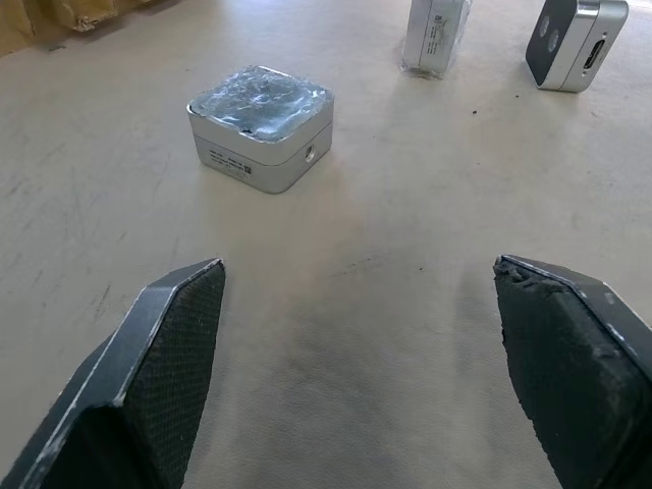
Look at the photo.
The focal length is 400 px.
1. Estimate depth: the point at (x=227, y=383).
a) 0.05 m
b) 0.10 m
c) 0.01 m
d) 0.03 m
b
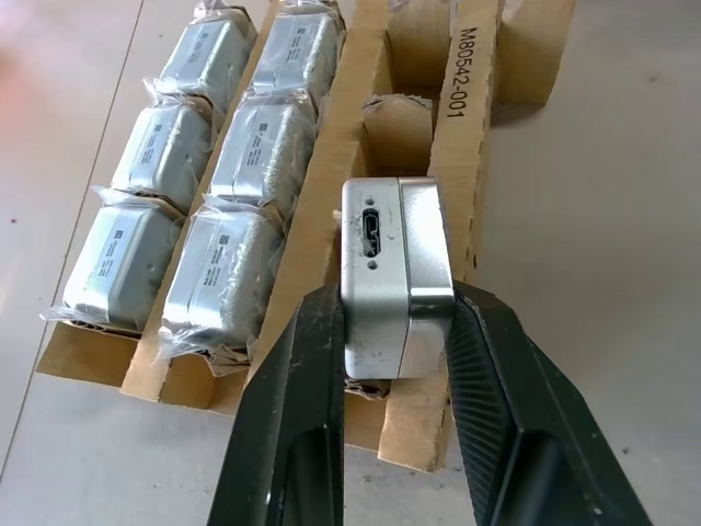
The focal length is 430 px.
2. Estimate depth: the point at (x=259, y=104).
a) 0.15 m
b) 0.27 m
a
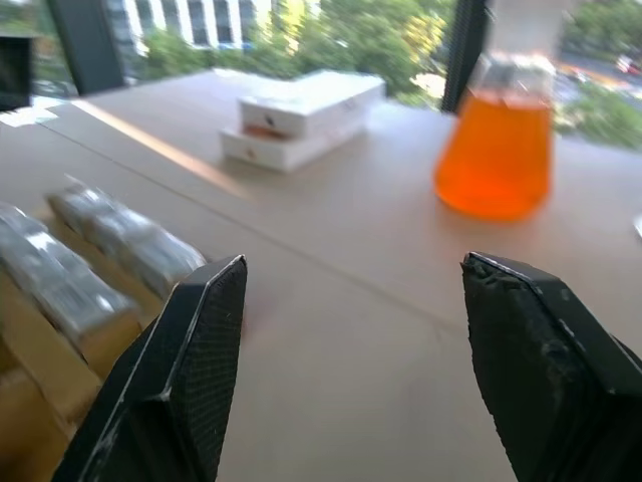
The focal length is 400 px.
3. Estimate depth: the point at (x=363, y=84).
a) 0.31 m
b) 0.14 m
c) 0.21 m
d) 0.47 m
d
